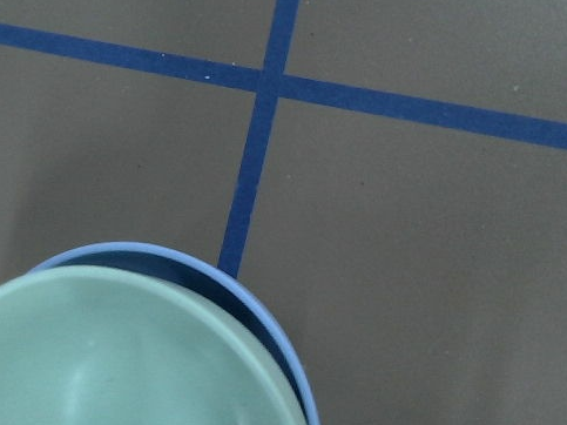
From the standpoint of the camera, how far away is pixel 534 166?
0.219 metres

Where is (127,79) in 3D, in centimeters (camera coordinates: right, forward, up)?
(-7.2, 24.6, 6.1)

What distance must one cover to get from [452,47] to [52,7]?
184mm

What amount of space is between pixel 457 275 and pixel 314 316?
61 mm

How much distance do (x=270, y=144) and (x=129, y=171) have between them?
0.066m

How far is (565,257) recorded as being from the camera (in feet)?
0.711

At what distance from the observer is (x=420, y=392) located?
0.225m

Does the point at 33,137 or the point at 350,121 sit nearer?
the point at 350,121

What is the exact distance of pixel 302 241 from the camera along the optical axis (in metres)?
0.233

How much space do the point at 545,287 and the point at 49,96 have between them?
232 millimetres

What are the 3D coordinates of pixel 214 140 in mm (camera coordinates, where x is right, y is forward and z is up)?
(-31, 239, 32)

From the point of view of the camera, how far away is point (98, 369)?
19.6 cm

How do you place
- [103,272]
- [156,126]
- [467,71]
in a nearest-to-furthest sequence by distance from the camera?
[103,272]
[467,71]
[156,126]

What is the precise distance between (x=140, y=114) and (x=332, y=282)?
0.377 ft

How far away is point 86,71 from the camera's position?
0.249m

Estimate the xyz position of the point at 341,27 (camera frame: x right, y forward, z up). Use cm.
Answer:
(2.4, 23.1, 7.9)

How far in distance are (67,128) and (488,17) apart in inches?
7.52

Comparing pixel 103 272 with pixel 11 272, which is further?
pixel 11 272

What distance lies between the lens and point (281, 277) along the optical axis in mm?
234

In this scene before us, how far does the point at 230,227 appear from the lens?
9.37 inches

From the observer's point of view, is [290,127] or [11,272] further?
[11,272]

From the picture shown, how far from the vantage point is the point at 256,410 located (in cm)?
19.2

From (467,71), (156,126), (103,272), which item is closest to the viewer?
(103,272)
